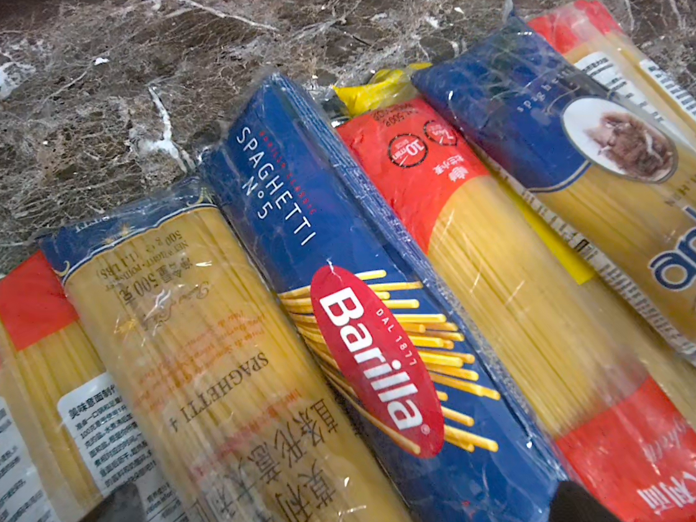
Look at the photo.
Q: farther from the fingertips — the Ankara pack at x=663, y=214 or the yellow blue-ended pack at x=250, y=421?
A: the Ankara pack
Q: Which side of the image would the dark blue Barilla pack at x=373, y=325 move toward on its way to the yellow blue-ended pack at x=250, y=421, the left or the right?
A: left
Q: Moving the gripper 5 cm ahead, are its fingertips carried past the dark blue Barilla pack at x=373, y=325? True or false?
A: false
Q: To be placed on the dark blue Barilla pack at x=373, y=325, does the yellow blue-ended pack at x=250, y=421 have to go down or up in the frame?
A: up
